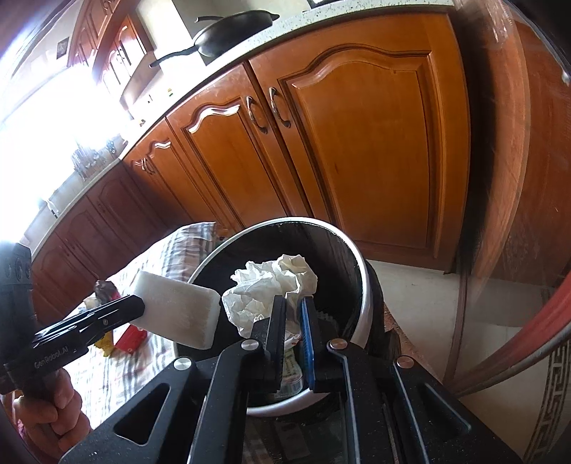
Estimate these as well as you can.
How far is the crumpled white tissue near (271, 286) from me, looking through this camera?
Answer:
approx. 13 cm
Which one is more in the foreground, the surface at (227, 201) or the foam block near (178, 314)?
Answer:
the foam block near (178, 314)
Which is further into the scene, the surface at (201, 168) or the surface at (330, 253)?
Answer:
the surface at (201, 168)
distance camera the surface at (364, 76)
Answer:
approx. 31 cm
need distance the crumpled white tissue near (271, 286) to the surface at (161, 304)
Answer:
approx. 10 cm
